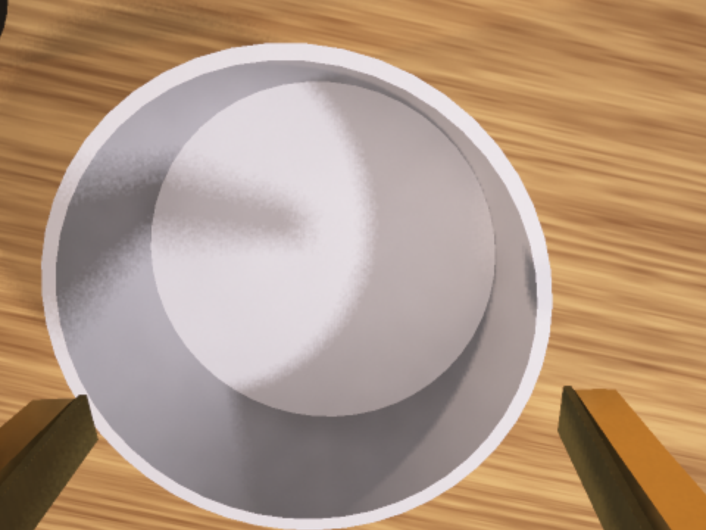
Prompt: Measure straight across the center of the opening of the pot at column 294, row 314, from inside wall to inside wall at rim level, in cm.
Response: 10.5

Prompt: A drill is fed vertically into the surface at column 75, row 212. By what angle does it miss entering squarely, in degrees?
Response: 89

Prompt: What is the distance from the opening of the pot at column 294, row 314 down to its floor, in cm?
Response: 4.4

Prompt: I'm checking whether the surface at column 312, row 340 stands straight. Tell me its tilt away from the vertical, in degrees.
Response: 90

